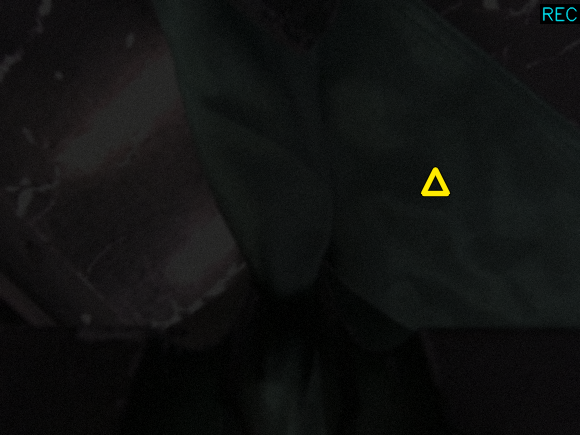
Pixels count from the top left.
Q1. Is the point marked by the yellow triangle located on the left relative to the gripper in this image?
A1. no

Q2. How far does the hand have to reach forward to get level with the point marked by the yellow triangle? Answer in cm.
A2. 2.3

